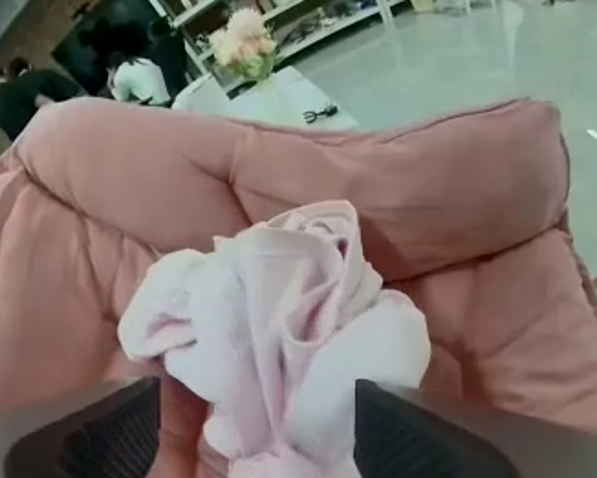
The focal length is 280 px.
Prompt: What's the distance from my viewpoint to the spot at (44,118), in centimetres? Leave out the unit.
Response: 30

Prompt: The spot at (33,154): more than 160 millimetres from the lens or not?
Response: Yes

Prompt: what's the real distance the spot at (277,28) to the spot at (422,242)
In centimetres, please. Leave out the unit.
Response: 406

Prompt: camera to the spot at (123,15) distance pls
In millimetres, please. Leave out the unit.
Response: 2447

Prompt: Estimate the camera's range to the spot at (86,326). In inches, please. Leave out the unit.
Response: 11

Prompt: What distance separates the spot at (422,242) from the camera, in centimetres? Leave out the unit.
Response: 34

